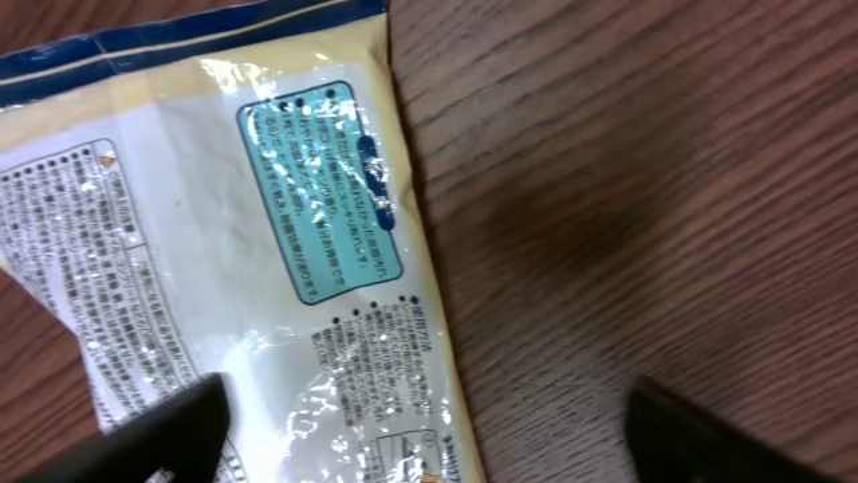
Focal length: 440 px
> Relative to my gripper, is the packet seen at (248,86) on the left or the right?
left
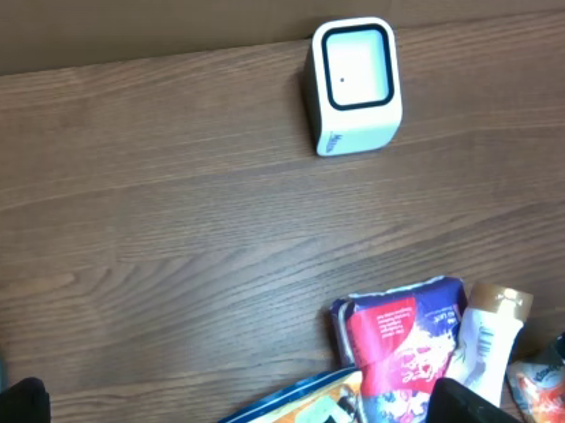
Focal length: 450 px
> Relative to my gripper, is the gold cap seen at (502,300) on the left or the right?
right
